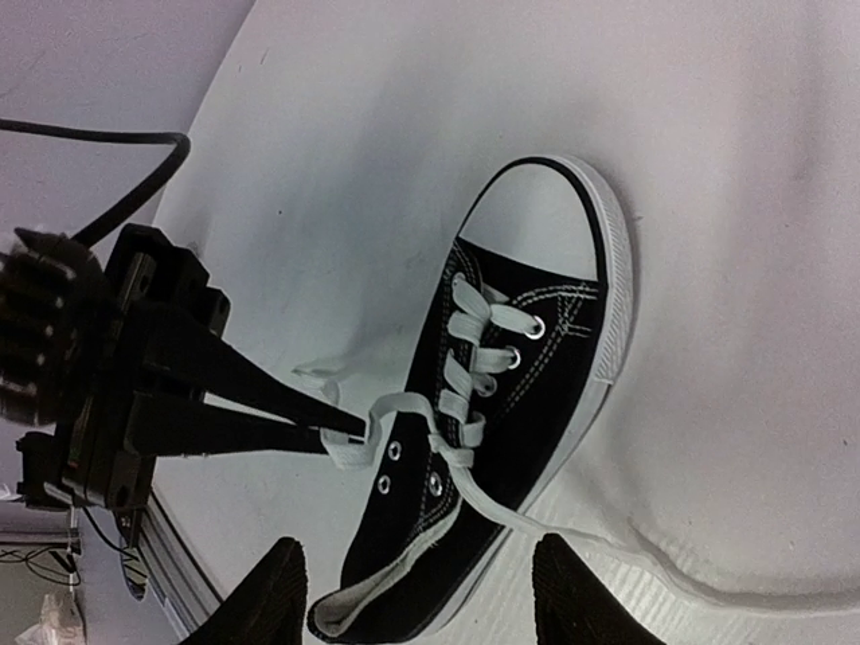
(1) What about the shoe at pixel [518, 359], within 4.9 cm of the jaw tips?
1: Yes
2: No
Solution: 2
